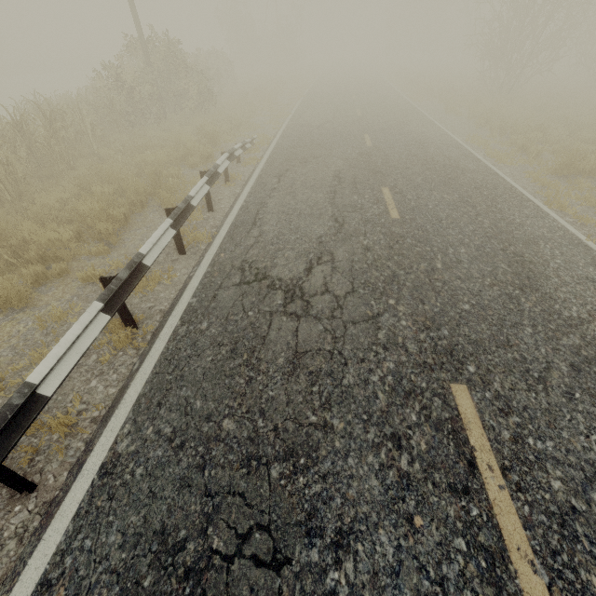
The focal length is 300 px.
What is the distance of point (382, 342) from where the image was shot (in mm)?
3770

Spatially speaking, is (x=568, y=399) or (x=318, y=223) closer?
(x=568, y=399)

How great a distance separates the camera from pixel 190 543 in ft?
7.60

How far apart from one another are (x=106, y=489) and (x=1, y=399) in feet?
6.79

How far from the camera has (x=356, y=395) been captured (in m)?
3.21

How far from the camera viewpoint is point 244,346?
12.5 feet

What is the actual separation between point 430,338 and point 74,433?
4.23 metres

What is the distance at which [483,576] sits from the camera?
211 centimetres

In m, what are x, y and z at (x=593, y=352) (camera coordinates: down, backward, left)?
(0.67, -3.65, -3.62)

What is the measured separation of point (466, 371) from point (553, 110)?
1833cm

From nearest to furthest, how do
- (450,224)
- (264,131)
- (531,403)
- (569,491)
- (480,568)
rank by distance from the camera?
(480,568) < (569,491) < (531,403) < (450,224) < (264,131)

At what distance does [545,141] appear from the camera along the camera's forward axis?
1187 centimetres

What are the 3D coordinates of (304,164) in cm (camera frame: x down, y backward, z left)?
(-422, -941, -19)

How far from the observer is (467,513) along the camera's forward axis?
94.2 inches

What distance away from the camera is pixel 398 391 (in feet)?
10.6

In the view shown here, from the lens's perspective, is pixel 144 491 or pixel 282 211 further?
pixel 282 211

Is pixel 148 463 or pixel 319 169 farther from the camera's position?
pixel 319 169

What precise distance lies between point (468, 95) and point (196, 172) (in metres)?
20.0

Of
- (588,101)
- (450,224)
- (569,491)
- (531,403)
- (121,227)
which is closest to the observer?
(569,491)

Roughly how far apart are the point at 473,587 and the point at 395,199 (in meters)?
6.76

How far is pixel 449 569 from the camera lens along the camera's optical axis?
214 cm

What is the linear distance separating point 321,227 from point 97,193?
16.7ft

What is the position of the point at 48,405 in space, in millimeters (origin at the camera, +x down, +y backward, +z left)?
(1251, -3465, 2896)
